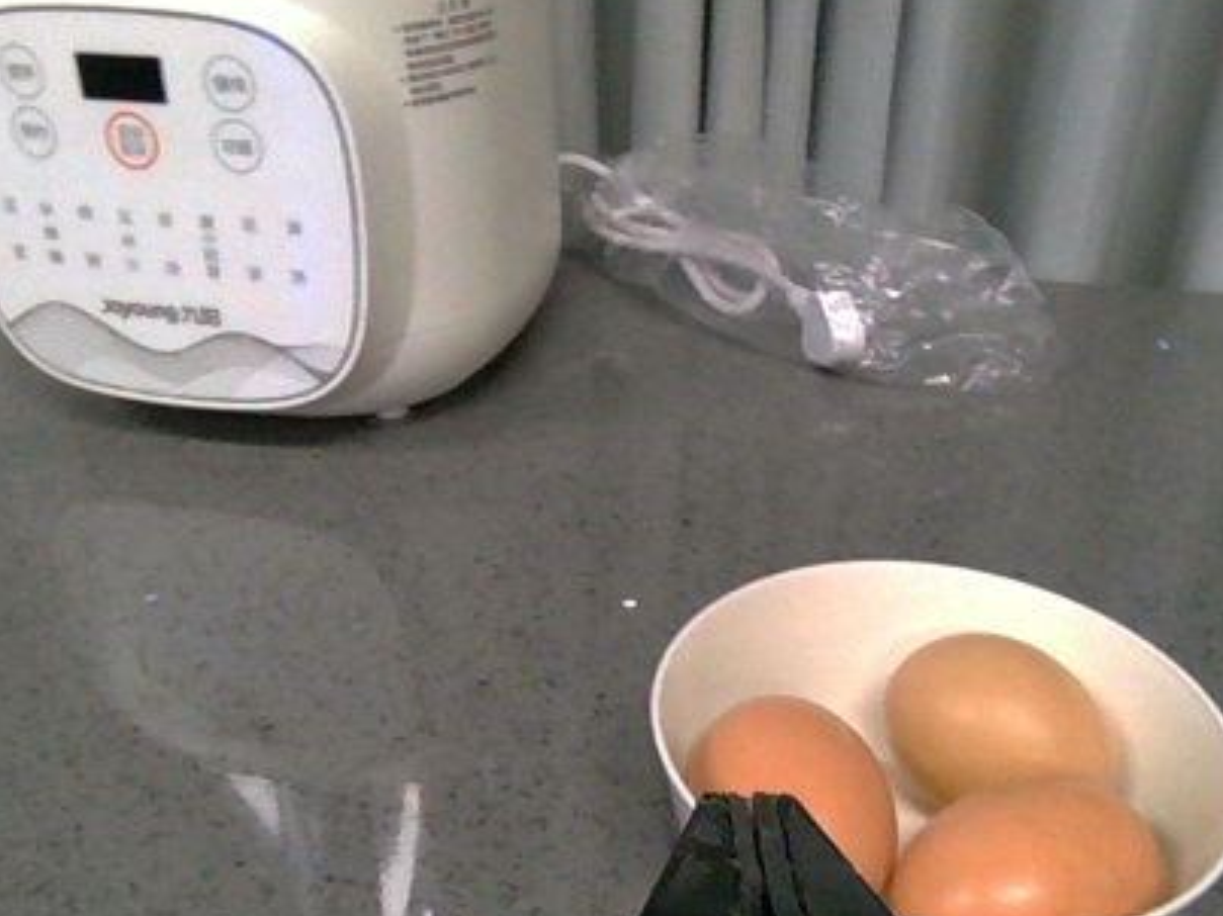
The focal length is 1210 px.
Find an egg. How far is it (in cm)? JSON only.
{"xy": [778, 741], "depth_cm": 24.8}
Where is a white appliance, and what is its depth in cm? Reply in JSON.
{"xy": [244, 59], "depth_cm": 36.3}
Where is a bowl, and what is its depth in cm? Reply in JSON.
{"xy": [823, 632], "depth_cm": 29.5}
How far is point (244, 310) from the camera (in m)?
0.407
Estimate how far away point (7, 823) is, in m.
0.281
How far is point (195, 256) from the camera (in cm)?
39.9
